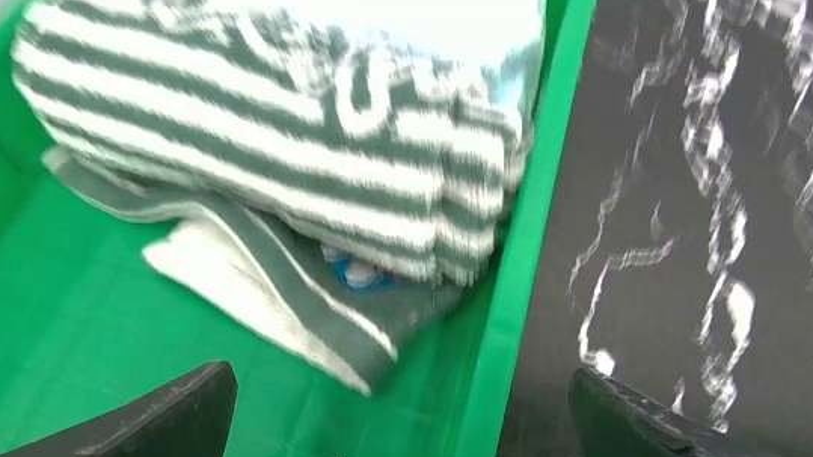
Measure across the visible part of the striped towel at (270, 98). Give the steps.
True size ≈ 7.2 cm
Edges: (235, 199), (298, 23)
Size in pixels = sqrt((298 - 235)^2 + (199 - 23)^2) = 187 px
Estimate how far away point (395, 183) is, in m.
0.19
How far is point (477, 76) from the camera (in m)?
0.20
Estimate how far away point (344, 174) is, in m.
0.20
